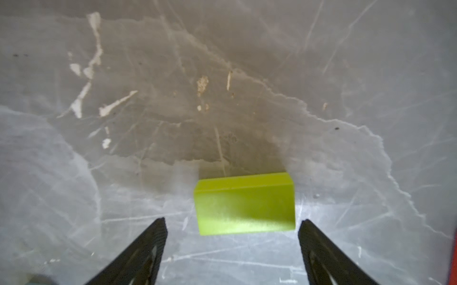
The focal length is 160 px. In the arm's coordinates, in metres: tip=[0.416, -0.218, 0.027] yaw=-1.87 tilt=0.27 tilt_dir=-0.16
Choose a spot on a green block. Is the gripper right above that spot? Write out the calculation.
Green block: at (244, 205)
Going straight down, the gripper lands at: (230, 223)
Gap right in the image ≈ 0.009 m
Gap up in the image ≈ 0.012 m
Image right, in the arm's axes = (cos(yaw), sin(yaw)) = (cos(-1.87), sin(-1.87)) = (-0.295, -0.956)
Image up, in the arm's axes = (-sin(yaw), cos(yaw)) = (0.956, -0.295)
Move = gap right · image right + gap up · image up = 0.009 · (-0.295, -0.956) + 0.012 · (0.956, -0.295) = (0.009, -0.012) m
New position = tip + move = (0.416, -0.218) + (0.009, -0.012) = (0.425, -0.230) m
Length of the move = √(0.009² + (-0.012)²) = 0.015 m
Lined up (within 0.02 m)? 0.015 < 0.02, so yes
